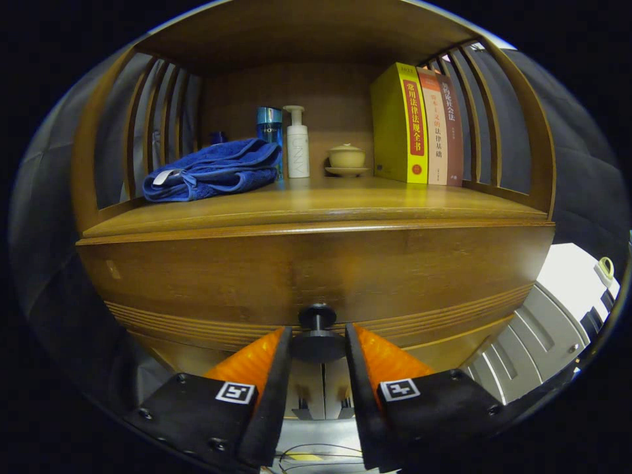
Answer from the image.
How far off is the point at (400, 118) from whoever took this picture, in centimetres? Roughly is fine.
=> Roughly 30 cm.
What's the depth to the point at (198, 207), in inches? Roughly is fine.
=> 7 in or so.
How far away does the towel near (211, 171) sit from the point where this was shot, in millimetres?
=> I'd estimate 218 mm.
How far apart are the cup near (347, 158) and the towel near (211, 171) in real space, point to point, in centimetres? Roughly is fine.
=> Looks like 25 cm.
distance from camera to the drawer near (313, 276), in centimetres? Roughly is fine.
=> The depth is 14 cm.
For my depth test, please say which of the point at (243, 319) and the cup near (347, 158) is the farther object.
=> I'd go with the cup near (347, 158).
